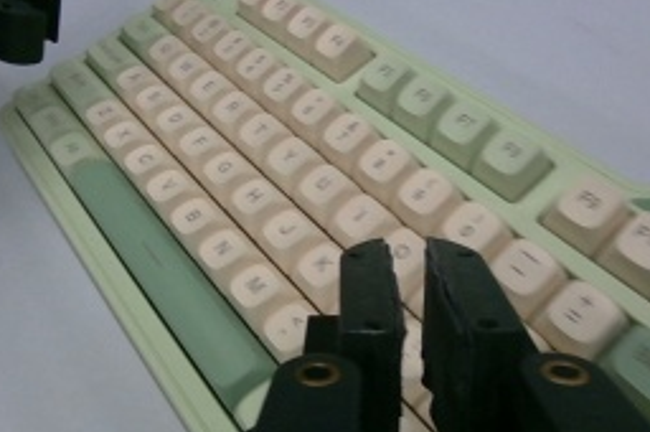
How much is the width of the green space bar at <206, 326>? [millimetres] 18 millimetres
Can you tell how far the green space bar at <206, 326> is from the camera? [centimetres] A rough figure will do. 16 centimetres
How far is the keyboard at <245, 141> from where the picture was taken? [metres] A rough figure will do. 0.20 metres
